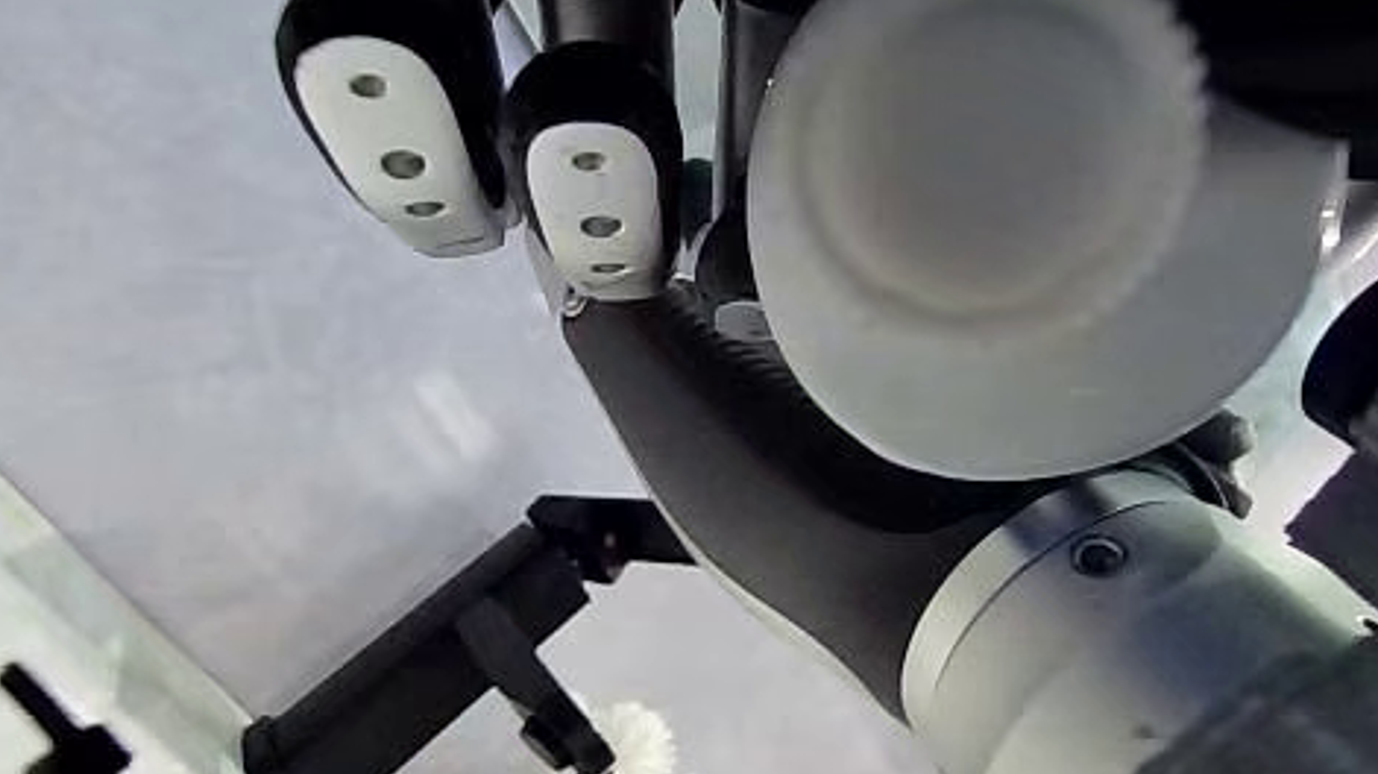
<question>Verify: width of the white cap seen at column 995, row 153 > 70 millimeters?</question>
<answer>No</answer>
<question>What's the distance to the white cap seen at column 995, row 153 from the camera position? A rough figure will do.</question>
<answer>7 centimeters</answer>
